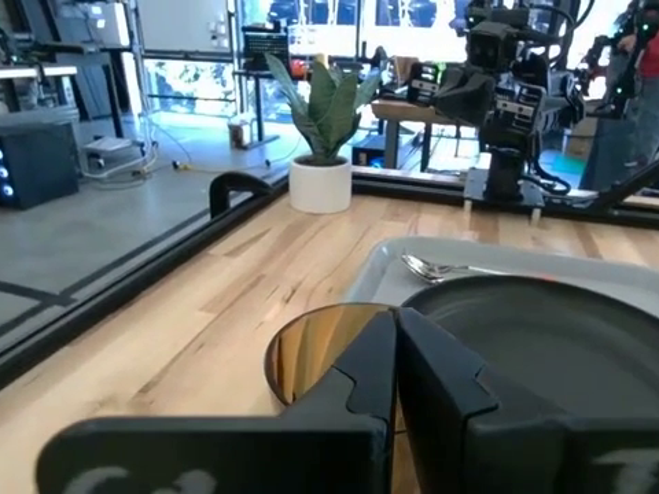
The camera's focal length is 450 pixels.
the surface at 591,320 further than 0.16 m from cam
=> yes
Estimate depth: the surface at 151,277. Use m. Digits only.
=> 0.48
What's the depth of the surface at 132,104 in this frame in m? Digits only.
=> 4.65
